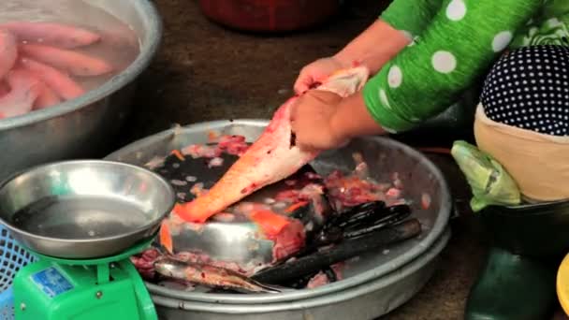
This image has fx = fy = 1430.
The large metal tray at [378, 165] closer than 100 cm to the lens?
No.
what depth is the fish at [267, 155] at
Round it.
233 cm.
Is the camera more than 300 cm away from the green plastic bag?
No.
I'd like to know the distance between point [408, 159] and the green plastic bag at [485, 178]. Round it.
33 cm.
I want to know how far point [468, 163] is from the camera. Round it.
215 cm.
